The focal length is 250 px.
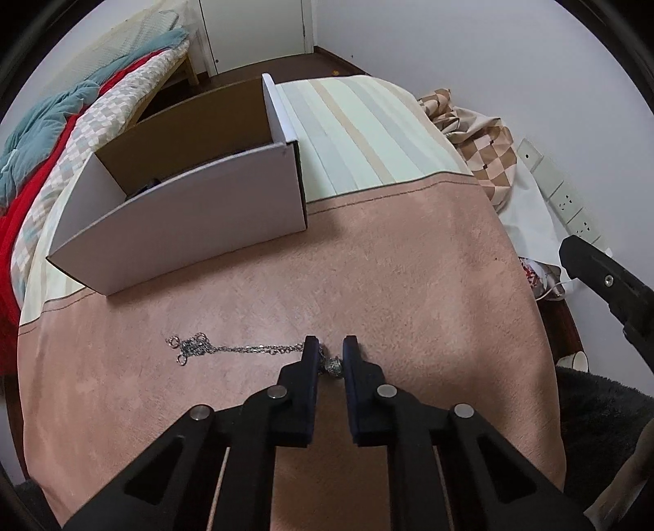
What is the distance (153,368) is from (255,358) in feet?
0.245

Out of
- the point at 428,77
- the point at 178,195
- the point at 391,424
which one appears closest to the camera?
the point at 391,424

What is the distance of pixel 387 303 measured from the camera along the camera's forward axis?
0.143 m

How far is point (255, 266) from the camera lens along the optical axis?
155 mm

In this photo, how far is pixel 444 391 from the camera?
0.120 meters

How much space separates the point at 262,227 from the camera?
0.489 ft

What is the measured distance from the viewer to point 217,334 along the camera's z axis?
0.136 metres

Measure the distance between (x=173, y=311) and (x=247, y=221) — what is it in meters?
0.078

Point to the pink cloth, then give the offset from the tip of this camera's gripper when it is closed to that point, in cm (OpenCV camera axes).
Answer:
(409, 265), offset (5.1, -4.2, 2.3)

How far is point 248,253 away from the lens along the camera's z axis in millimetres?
159

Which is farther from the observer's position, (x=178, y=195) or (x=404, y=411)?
(x=178, y=195)

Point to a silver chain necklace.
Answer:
(229, 349)

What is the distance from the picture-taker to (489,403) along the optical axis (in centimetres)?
11.4

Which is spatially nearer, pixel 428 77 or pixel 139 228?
pixel 139 228

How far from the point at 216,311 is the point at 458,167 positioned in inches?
9.17

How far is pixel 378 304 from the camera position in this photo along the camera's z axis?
143 mm

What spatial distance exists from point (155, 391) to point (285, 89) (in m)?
0.364

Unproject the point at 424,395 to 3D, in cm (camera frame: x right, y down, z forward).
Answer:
(5.2, 6.5, 11.9)

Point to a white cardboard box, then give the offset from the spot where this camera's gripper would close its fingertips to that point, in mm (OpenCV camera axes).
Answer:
(196, 204), offset (-68, -73, -17)

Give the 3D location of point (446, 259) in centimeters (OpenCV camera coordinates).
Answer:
(7.9, -1.2, 15.5)
